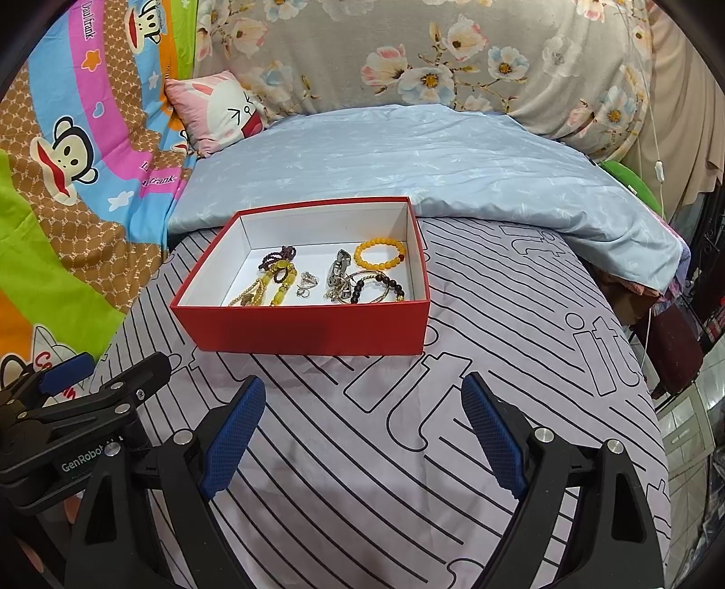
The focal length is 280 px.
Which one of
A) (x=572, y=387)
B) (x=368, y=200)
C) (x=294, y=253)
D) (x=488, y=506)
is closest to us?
(x=488, y=506)

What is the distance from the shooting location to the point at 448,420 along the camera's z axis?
19.9 centimetres

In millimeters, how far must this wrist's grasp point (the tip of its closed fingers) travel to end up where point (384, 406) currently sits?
96

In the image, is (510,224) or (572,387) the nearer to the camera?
(572,387)

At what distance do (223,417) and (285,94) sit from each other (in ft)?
3.98

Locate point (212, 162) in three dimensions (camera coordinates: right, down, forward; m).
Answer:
(-0.440, -0.413, 0.654)

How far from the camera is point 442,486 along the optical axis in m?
0.16

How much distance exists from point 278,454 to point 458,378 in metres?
0.16

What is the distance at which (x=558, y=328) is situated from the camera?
0.24 metres

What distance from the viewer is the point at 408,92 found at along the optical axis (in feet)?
2.81

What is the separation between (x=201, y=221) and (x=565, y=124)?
127.7 centimetres

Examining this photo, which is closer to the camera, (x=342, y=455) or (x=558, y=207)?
(x=342, y=455)

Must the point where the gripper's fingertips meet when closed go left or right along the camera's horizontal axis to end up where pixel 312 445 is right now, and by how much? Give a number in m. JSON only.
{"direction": "left", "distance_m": 0.041}

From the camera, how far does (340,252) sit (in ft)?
1.12

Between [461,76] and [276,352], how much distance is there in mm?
1145

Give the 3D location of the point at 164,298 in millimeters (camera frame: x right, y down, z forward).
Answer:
(-278, -8, 320)

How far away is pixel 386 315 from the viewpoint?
0.20 metres

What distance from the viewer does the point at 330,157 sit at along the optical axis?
0.54 meters

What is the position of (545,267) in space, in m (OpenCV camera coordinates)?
(0.240, -0.049, 0.313)

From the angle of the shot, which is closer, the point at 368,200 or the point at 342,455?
the point at 342,455

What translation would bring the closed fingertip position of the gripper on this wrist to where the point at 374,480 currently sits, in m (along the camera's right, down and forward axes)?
(0.007, 0.088, 0.043)

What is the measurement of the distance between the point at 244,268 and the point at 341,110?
89.3 centimetres

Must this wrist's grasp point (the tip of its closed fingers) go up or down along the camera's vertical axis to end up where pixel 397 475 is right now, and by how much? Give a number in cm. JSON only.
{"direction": "down", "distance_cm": 8.6}

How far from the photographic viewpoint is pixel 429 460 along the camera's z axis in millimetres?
179

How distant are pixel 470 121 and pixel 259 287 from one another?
0.94 meters

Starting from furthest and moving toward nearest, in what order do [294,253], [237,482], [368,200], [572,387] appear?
[294,253] > [368,200] > [572,387] > [237,482]

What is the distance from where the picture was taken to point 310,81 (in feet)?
2.70
